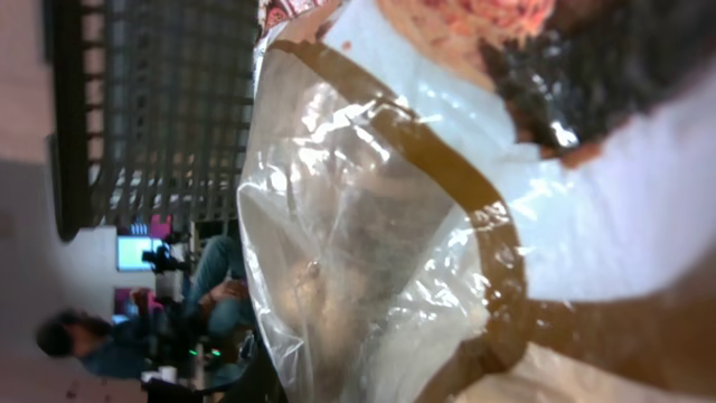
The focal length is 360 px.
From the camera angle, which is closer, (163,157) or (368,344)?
(368,344)

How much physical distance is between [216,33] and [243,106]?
0.100 meters

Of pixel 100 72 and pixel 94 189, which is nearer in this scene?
pixel 100 72

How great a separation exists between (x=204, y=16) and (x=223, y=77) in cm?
7.7

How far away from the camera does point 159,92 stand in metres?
0.477

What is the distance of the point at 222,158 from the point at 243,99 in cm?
9.5

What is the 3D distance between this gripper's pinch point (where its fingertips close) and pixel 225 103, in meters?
0.488

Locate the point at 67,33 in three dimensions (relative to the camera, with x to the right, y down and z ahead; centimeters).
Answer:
(-32.8, -19.0, 41.0)

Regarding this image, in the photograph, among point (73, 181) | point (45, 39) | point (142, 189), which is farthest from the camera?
point (142, 189)

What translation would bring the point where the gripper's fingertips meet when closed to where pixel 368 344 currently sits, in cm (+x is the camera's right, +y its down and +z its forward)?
(0.4, 0.5, 0.4)

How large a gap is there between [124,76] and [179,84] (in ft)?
0.207

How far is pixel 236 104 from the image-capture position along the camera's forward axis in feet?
1.703

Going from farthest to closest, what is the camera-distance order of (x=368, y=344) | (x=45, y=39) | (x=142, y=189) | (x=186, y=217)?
(x=186, y=217) > (x=142, y=189) > (x=45, y=39) > (x=368, y=344)

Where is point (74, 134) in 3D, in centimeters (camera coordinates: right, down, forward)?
(-35.4, -8.2, 45.3)

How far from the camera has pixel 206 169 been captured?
1.782 ft

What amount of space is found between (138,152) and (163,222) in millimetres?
114

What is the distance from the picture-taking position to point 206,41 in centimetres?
47.4

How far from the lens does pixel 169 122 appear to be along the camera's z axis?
0.497 meters

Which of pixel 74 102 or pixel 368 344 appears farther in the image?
pixel 74 102

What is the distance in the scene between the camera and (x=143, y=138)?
1.619 ft

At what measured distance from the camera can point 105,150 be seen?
0.480 m

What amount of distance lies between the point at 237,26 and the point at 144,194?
10.70 inches

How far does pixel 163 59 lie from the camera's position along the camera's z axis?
465 millimetres

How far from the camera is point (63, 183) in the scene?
0.463m

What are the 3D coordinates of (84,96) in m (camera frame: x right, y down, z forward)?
(-0.335, -0.128, 0.445)
